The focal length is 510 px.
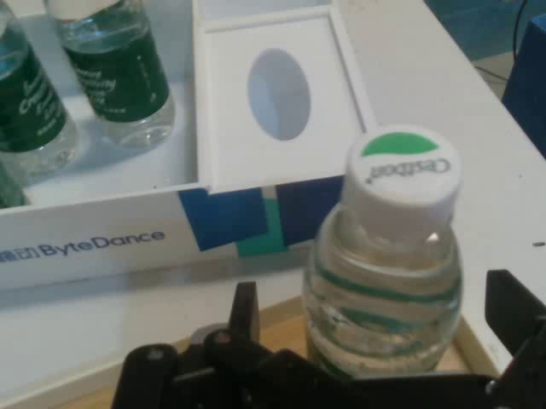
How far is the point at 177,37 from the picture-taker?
0.428m

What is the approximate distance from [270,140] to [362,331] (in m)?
0.150

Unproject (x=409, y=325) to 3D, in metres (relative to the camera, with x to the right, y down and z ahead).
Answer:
(0.049, 0.044, 0.188)

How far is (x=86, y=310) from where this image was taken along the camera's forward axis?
1.084ft

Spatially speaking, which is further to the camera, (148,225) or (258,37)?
(258,37)

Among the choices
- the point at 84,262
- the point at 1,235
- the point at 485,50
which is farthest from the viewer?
the point at 485,50

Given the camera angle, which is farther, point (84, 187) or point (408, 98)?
point (408, 98)

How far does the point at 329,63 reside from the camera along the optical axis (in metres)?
0.349

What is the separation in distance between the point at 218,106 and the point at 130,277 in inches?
5.01

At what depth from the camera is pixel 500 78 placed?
1.454 m

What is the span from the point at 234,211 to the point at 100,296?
109 mm

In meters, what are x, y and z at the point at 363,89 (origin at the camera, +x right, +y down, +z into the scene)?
(0.057, -0.073, 0.331)

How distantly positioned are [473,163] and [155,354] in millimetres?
323

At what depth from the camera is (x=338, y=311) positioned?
195 mm

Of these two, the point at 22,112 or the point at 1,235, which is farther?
the point at 22,112

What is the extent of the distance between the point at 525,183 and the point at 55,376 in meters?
0.334

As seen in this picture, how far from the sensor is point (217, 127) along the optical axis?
0.319 meters

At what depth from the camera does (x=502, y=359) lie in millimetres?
296

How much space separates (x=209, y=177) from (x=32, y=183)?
181 mm

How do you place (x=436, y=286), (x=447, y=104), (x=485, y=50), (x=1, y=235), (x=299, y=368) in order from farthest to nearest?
(x=485, y=50) → (x=447, y=104) → (x=1, y=235) → (x=436, y=286) → (x=299, y=368)

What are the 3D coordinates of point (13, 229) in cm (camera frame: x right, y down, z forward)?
(-14.7, 1.5, 29.3)

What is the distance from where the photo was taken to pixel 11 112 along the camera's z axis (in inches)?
13.53

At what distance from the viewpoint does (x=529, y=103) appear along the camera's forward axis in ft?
3.174
